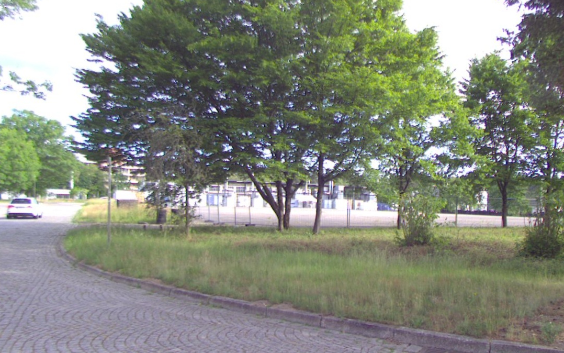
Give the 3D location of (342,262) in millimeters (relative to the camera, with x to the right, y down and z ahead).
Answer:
(1279, 1739, 10751)

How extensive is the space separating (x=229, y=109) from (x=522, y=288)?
40.5 ft

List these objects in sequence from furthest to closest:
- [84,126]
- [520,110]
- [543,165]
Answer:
[543,165] > [520,110] > [84,126]

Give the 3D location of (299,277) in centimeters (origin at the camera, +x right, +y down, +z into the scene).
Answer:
(31, 168, 887)

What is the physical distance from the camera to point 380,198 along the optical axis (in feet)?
70.2

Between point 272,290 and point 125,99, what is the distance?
12.2 meters

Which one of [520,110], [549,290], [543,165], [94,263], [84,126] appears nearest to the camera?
[549,290]

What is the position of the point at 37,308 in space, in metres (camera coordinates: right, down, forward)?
(-3.25, 1.70, 6.99)

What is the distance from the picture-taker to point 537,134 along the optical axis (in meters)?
25.9

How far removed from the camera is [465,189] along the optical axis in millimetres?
24700

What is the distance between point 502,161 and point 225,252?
20.1 meters

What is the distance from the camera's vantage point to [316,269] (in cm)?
969

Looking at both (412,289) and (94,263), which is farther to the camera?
(94,263)

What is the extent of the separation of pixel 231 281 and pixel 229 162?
11.5m

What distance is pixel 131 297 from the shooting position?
826 cm

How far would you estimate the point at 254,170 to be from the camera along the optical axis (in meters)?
18.2

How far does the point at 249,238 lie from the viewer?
642 inches

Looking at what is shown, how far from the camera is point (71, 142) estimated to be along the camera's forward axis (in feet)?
70.3

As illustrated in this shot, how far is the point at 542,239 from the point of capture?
12.3 m

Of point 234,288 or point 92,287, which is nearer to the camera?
point 234,288

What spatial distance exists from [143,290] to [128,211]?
26434 millimetres

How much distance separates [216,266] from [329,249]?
4506 millimetres

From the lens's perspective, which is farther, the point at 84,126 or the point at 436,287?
the point at 84,126
